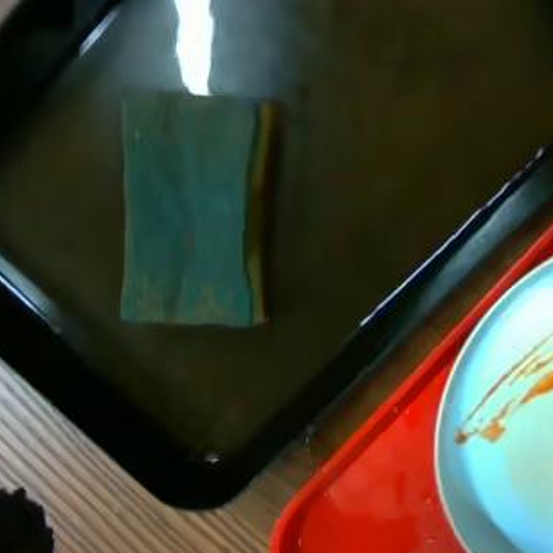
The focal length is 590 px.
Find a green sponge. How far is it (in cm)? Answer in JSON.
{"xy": [191, 206], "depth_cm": 23.6}
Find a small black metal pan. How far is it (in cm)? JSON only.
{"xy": [15, 287], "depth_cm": 25.9}
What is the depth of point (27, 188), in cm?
25.2
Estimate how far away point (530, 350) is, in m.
0.27
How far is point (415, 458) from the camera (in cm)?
27.9
